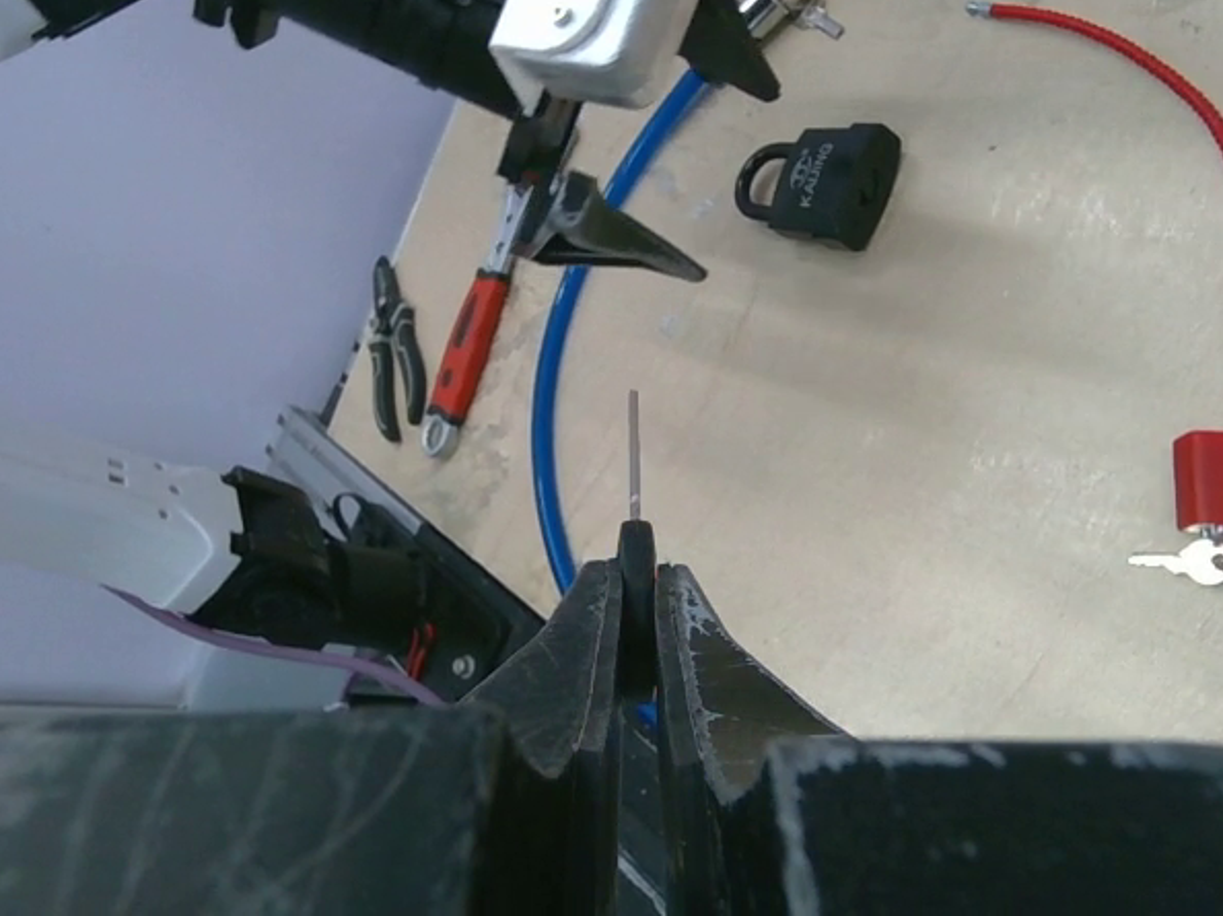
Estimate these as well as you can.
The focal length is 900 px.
To reach the black padlock @ (841, 163), the key @ (1205, 560) would have to move horizontally in the image, toward the left.
For the key @ (1205, 560) versus the black padlock @ (841, 163) in the camera frame, the vertical direction is down.
